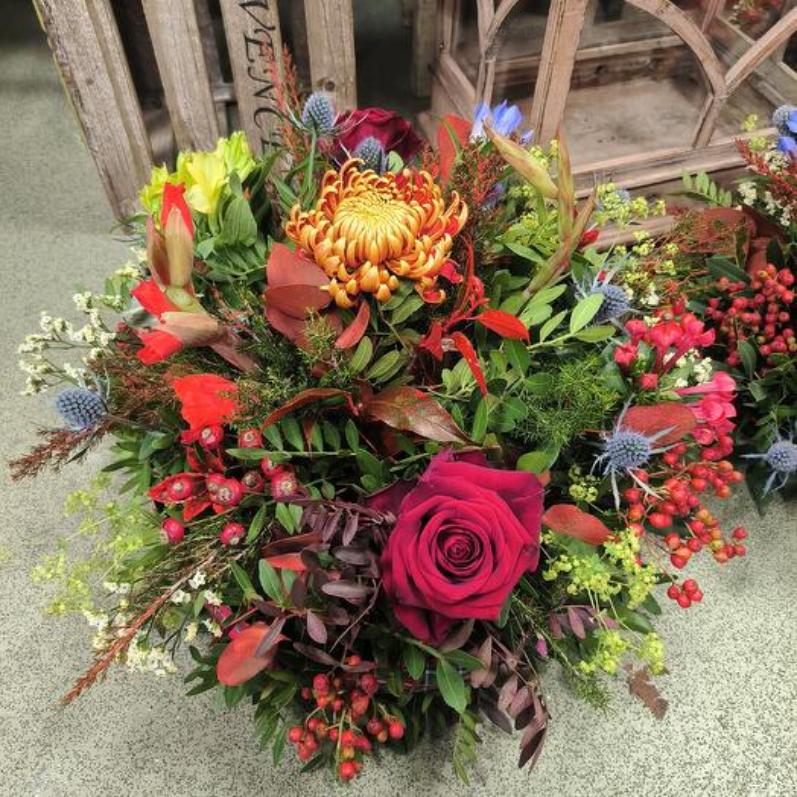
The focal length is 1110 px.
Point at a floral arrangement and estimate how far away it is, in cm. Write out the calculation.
Position in the image: (384, 437)
Endpoints: (31, 382), (724, 492)
Size in the image = sqrt((724 - 31)^2 + (492 - 382)^2) = 702 px
True size ≈ 46.2 cm
Distance from the camera = focal length * true size / size in the image = 1110 * 46.2 / 702 = 73.1 cm
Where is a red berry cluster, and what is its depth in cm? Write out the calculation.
Position in the image: (686, 510)
Endpoints: (673, 447), (701, 596)
Size in the image = sqrt((701 - 673)^2 + (596 - 447)^2) = 152 px
True size ≈ 10.0 cm
Distance from the camera = focal length * true size / size in the image = 1110 * 10.0 / 152 = 73.0 cm
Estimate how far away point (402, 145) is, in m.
0.818
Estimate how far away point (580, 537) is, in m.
0.721
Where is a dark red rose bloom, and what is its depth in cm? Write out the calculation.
Position in the image: (461, 545)
Endpoints: (406, 627), (510, 470)
Size in the image = sqrt((510 - 406)^2 + (627 - 470)^2) = 188 px
True size ≈ 10.9 cm
Distance from the camera = focal length * true size / size in the image = 1110 * 10.9 / 188 = 64.4 cm
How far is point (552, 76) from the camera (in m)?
0.976
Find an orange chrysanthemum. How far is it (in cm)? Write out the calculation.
Position in the image: (377, 231)
Endpoints: (288, 236), (463, 225)
Size in the image = sqrt((463 - 288)^2 + (236 - 225)^2) = 175 px
True size ≈ 10.8 cm
Distance from the camera = focal length * true size / size in the image = 1110 * 10.8 / 175 = 68.5 cm
